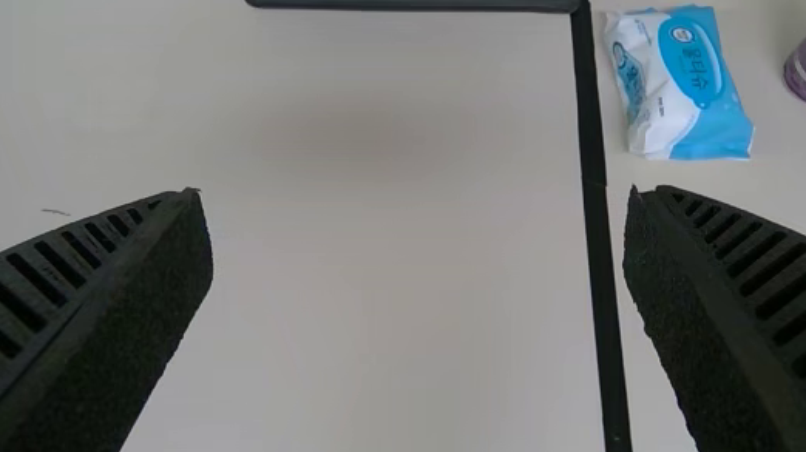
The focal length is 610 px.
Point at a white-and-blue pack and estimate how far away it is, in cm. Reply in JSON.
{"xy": [678, 90], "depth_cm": 44.2}
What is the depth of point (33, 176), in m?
0.467
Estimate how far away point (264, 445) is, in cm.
38.9
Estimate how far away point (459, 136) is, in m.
0.487
